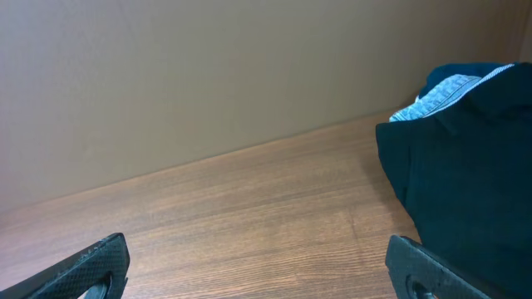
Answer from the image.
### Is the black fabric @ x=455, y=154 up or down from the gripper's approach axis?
Shift down.

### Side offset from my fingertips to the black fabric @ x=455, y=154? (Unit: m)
That's 0.240 metres right.

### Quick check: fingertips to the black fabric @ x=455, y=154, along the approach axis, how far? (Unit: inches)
Estimated 9.2 inches.

